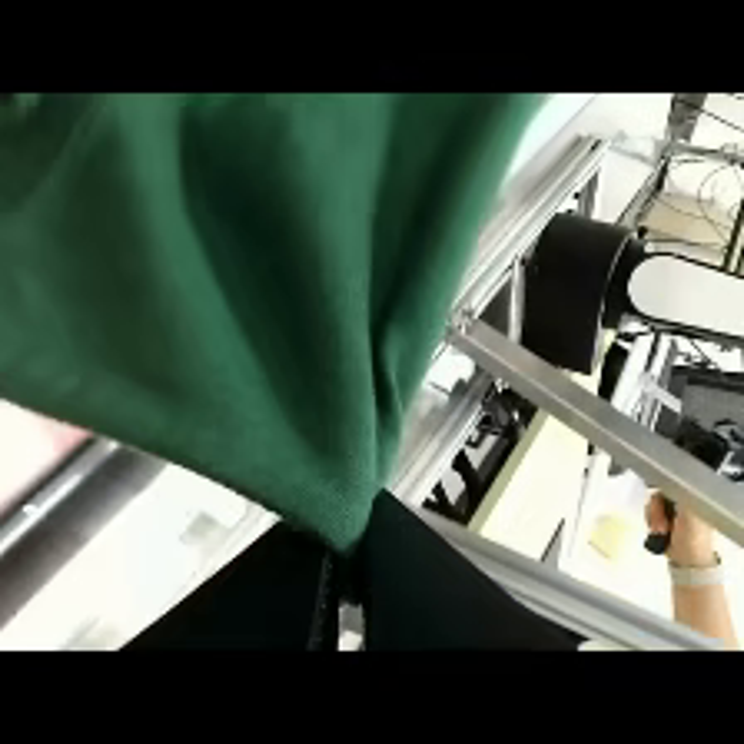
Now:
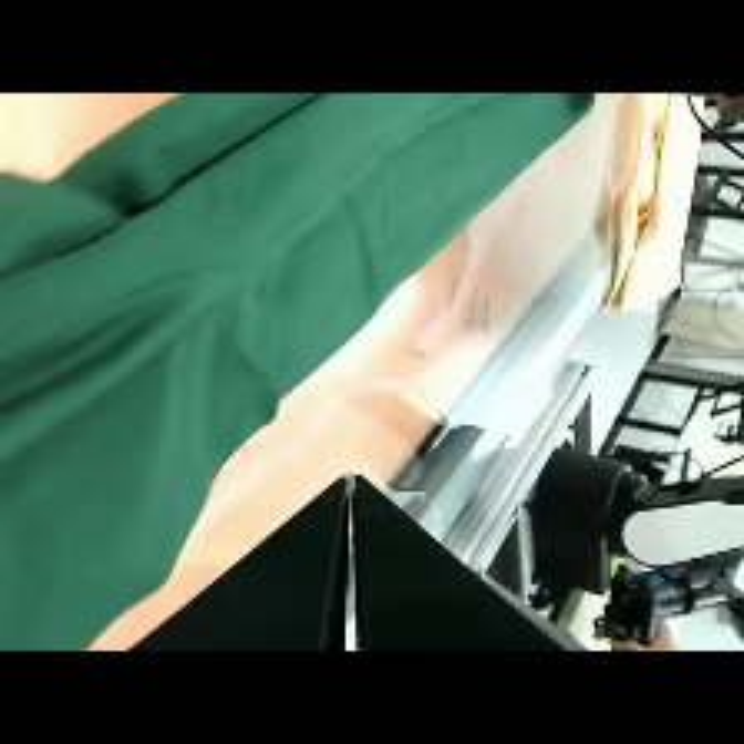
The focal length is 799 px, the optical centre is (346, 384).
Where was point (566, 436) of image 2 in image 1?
[569, 205]
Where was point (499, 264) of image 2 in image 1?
out of view
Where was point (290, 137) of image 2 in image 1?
out of view
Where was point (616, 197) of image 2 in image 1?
out of view
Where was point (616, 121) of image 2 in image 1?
out of view
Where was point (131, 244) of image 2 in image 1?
out of view
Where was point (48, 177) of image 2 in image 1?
out of view
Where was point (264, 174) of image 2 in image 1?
out of view
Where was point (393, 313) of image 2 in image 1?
out of view
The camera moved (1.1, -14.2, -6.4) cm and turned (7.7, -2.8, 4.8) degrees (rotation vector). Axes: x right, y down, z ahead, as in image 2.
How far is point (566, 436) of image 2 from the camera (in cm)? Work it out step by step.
In image 1: (569, 205)
Lens distortion: small
With the camera's turn undone = (569, 205) rotated by (-7.7, 2.8, -4.8) degrees = (595, 294)
Shift in y = 294 - 436 = -142 px
Pixels from centre = 294 - 384 = -90 px
Depth = (focal length * move down - pixels from centre * move ahead) / shift = (799 * (-14.2) - (-90) * (-6.4)) / (-142) = (-11345.8 - 576) / (-142) = -11921.8 / (-142) = 84.0 cm
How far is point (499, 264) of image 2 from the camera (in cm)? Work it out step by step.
In image 1: out of view, so can't triangulate
Depth ~ 67.9 cm
